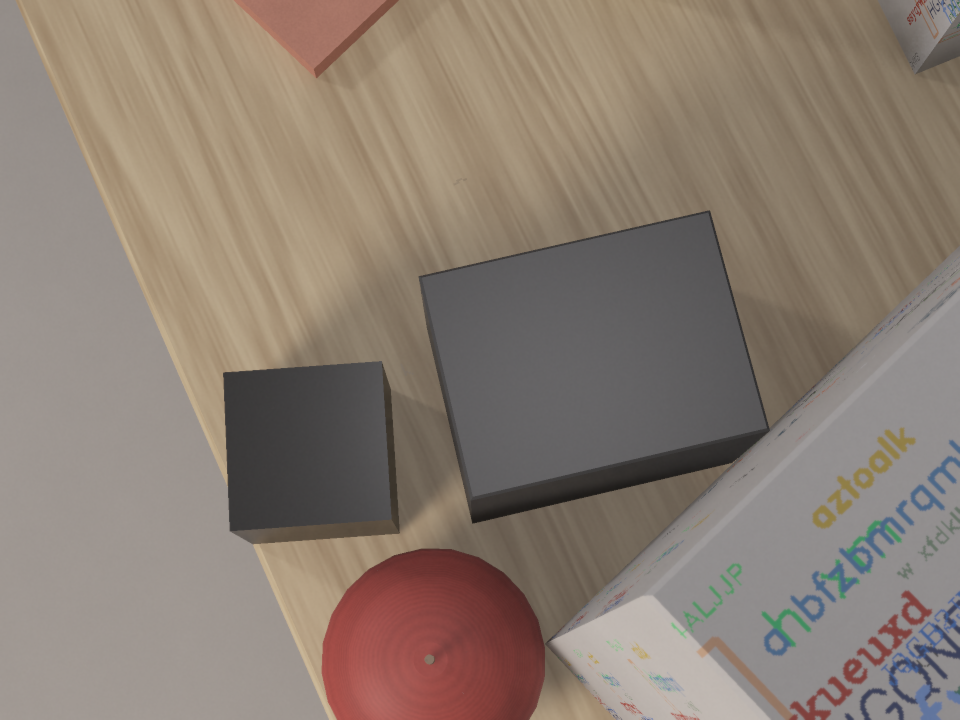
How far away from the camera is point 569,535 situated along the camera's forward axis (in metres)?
0.49

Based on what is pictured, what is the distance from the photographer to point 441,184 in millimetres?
511

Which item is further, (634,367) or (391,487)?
(391,487)

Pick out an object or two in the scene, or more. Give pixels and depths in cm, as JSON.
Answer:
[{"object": "box", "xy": [592, 366], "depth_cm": 43.0}]

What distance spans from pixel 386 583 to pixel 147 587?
75.7 cm

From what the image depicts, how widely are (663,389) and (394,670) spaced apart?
0.10 meters

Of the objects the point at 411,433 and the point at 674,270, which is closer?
the point at 674,270

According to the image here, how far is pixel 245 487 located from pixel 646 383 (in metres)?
0.12

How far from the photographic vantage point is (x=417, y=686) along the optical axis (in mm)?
424

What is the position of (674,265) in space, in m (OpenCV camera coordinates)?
(0.053, -0.026, 0.436)

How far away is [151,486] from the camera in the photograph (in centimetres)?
117.0

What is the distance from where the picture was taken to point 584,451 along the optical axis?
426 mm

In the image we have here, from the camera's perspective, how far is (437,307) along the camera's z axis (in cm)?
43.3

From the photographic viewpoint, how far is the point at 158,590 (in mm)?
1155

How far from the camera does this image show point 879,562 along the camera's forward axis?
187 mm

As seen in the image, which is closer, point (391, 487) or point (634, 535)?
point (391, 487)

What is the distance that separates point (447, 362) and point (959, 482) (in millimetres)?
251

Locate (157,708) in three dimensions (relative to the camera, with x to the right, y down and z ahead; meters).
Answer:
(-0.232, 0.250, 1.139)
